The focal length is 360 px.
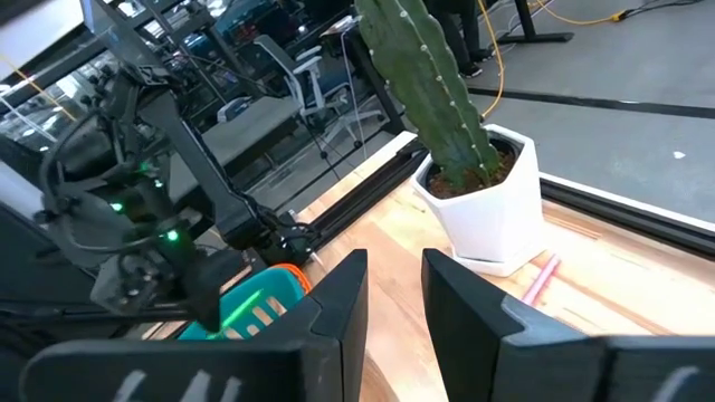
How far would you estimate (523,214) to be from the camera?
402 millimetres

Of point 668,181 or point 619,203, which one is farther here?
point 668,181

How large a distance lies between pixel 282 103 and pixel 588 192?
39.18 inches

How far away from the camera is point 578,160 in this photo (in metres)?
1.73

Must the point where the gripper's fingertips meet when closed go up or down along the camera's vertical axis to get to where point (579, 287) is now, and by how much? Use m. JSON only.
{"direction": "down", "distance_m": 0.076}

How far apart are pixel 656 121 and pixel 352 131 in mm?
2257

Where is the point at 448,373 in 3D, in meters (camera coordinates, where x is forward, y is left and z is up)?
(0.083, -0.019, -0.040)

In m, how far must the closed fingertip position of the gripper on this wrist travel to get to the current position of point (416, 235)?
0.49

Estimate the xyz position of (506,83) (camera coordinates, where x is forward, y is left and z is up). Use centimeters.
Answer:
(267.9, -105.5, 87.1)

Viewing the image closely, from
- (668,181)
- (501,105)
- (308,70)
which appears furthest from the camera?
(308,70)

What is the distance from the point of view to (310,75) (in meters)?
3.00

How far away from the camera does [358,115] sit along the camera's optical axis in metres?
3.33

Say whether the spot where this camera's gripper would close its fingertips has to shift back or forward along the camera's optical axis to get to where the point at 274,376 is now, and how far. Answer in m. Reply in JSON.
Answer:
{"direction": "back", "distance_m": 0.074}

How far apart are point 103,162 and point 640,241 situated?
0.58 metres

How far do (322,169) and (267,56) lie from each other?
107.0cm

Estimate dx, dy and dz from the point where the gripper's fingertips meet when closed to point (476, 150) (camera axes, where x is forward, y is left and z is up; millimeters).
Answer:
(275, -108, 72)

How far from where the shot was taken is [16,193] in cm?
272.0

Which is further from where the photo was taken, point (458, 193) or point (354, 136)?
point (354, 136)

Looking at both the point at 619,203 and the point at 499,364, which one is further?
the point at 619,203

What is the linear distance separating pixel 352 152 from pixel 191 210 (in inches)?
85.59

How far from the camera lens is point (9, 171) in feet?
8.99

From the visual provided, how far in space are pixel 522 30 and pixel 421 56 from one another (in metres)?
3.42

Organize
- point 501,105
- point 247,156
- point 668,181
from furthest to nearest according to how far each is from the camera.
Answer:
point 501,105, point 668,181, point 247,156

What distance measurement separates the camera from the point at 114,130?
0.40 metres

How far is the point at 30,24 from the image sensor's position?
8.740ft

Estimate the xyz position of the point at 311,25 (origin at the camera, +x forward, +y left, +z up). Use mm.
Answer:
(3372, 498, 1640)

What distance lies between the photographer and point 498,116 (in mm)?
2384
